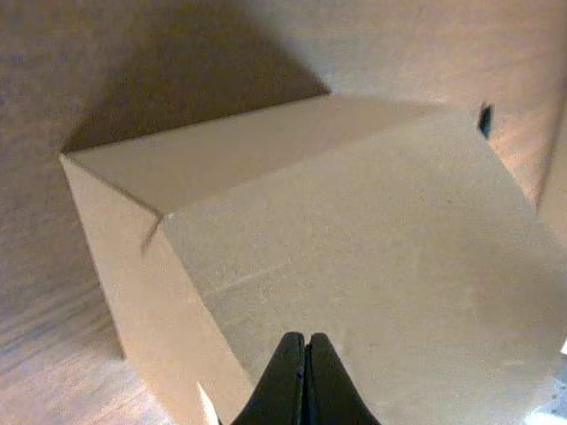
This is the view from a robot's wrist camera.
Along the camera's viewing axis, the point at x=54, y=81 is 178 mm out.
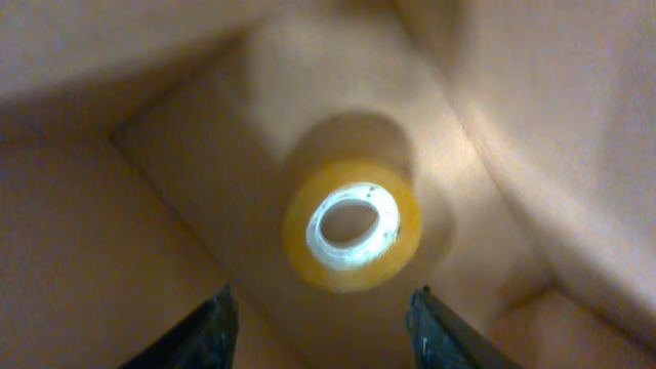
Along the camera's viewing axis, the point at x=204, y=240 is 157 mm out.
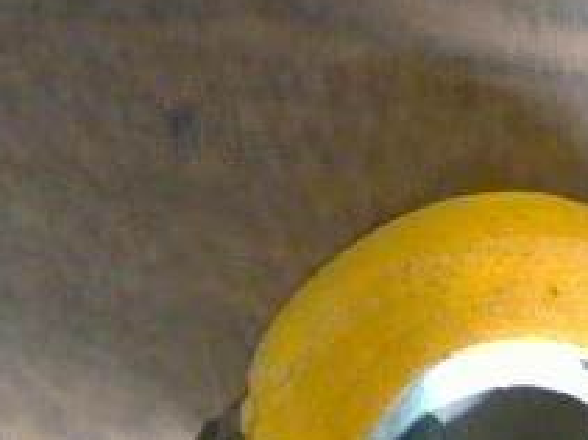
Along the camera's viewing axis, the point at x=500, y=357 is 82 mm out.
